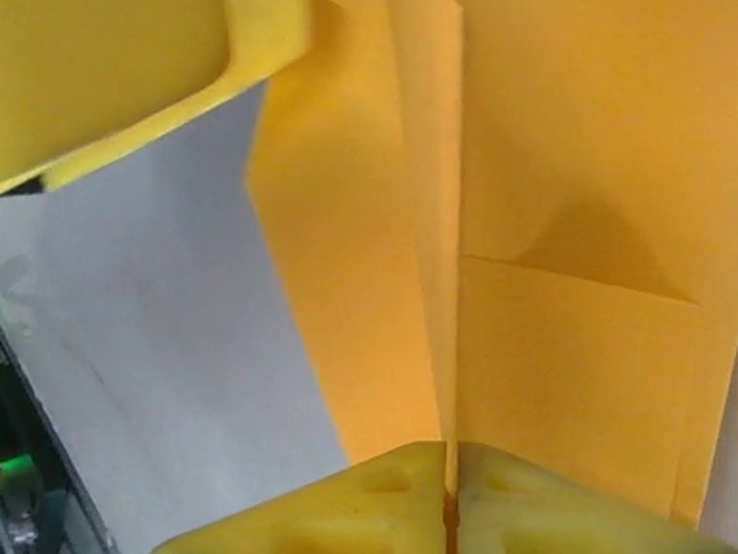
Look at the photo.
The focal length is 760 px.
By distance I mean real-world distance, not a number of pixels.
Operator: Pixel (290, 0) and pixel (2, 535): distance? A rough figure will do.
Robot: 39 cm.
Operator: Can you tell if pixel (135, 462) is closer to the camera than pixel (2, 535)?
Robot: Yes.
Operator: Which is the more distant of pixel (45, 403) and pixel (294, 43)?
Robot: Pixel (45, 403).
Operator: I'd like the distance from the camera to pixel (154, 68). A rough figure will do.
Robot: 8 cm.
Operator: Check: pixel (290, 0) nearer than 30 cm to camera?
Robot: Yes.
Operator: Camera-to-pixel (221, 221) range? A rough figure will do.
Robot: 20 cm.
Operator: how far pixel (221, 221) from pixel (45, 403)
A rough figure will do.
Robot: 19 cm.
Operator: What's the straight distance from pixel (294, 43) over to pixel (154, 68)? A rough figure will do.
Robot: 5 cm.
